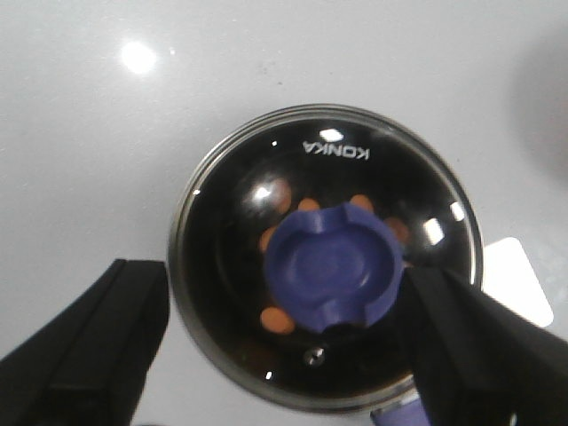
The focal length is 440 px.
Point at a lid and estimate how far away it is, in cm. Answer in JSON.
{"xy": [304, 216], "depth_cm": 18.3}
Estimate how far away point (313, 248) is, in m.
0.181
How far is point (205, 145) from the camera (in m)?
0.323
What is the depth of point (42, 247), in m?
0.323
